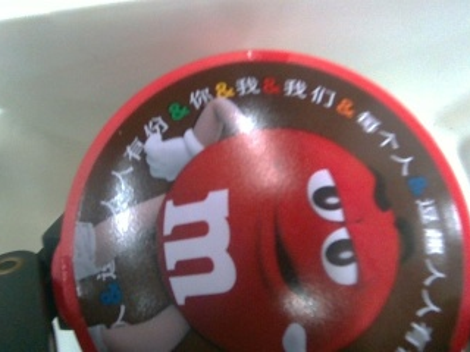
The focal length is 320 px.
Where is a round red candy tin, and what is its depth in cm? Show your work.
Pixel: (268, 233)
Endpoints: (69, 201), (463, 201)
Apparent size = 463 - 69 = 394 px
Actual size ~ 5.9 cm
Depth = focal length * actual size / apparent size = 320 * 5.9 / 394 = 4.8 cm
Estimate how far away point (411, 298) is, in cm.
4.6
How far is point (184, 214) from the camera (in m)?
0.046
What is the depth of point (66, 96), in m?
0.073
